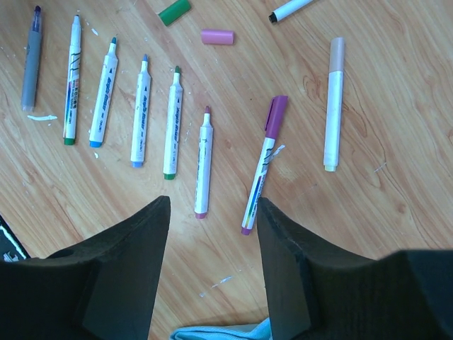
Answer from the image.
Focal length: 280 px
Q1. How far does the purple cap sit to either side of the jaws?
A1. Right by 5.7 cm.

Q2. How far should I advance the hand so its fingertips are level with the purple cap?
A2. 12.5 cm.

